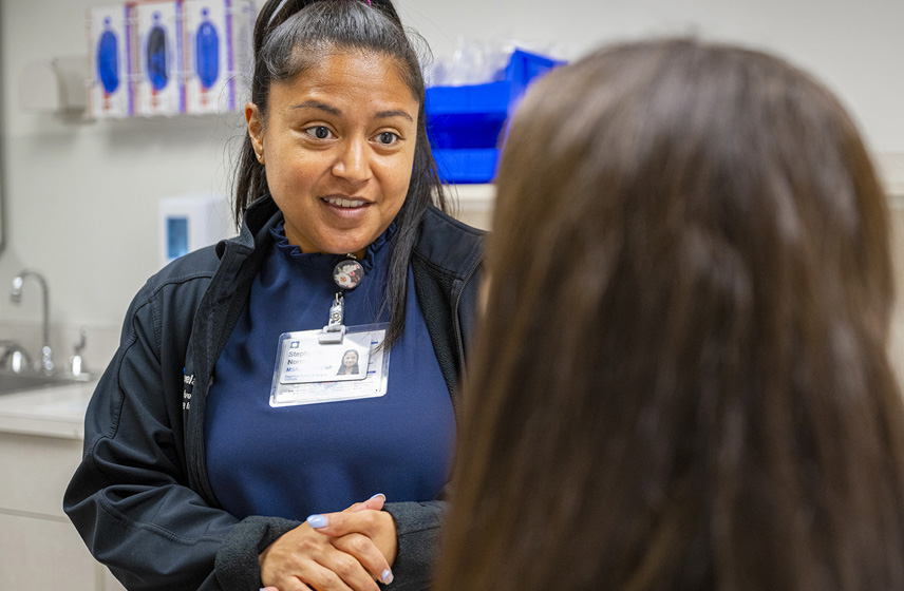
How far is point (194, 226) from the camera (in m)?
2.955
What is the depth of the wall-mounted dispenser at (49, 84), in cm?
316.4
